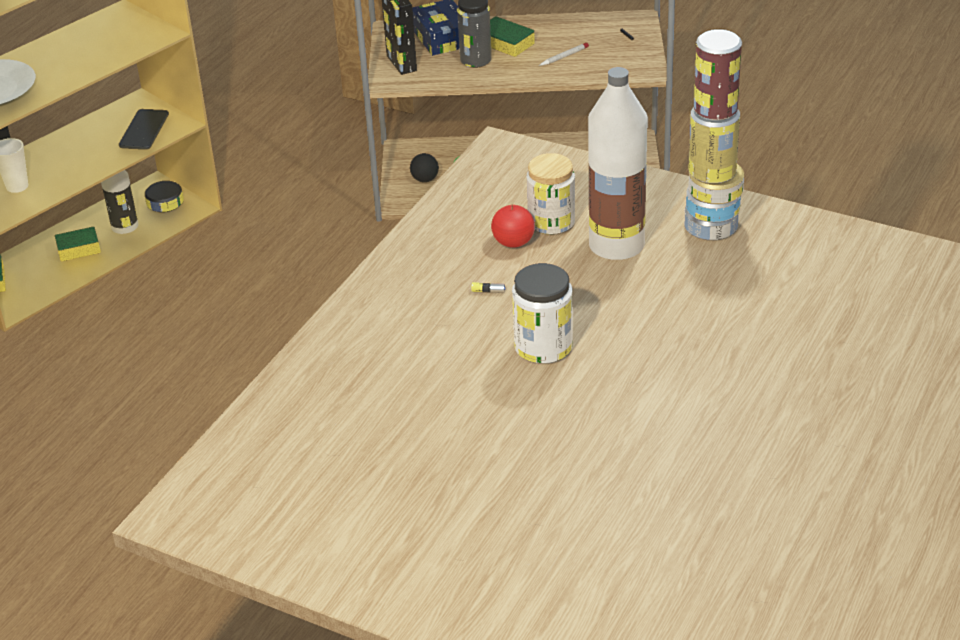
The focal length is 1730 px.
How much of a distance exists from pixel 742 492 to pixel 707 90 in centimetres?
63.2

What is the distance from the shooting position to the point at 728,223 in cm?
270.1

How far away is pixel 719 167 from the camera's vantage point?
8.640ft

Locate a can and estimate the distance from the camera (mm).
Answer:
(717,75), 2538 mm

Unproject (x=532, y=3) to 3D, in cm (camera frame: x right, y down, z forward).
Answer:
(14.0, -84.4, 460.0)

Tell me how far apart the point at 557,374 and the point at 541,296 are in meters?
0.129

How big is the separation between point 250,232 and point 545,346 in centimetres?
151.4

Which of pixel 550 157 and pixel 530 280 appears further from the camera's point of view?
pixel 550 157

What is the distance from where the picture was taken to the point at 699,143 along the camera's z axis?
2618 millimetres

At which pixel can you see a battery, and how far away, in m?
[488,287], 2.632 m

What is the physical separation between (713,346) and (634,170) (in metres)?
0.294

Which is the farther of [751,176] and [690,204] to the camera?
[751,176]

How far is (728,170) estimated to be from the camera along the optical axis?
264.4 centimetres

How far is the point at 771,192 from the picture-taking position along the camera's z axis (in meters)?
3.879

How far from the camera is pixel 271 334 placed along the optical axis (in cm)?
356.4

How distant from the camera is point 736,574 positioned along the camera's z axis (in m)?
2.174

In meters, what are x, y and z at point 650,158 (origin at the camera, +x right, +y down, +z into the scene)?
(0.394, -0.373, 3.984)

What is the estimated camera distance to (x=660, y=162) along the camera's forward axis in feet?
13.094

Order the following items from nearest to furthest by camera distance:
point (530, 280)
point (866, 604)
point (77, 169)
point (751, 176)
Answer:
point (866, 604) → point (530, 280) → point (77, 169) → point (751, 176)
